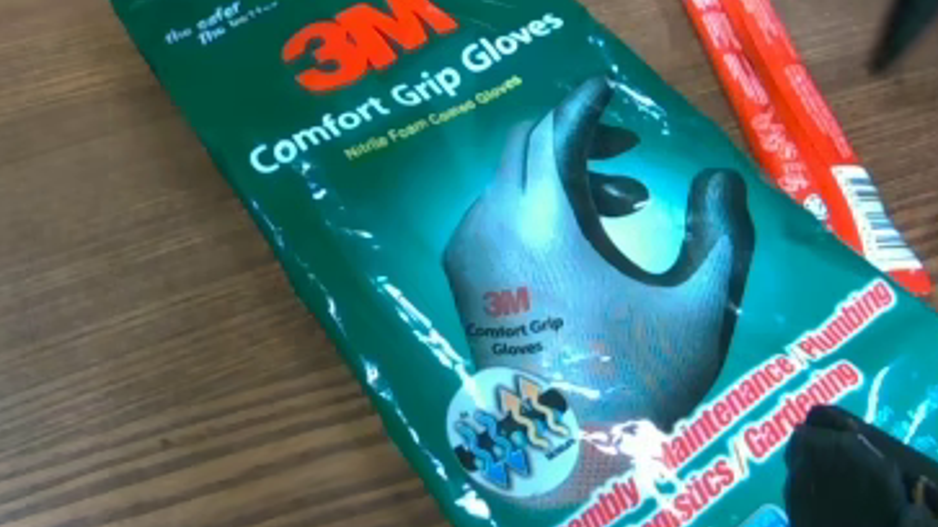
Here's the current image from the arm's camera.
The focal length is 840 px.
Q: Is the gripper lined up with the packet at pixel 595,311 to within 40 mm?
A: no
Q: Advance the TCP 70 mm along its approach direction: would it remain short of the packet at pixel 595,311?
A: yes
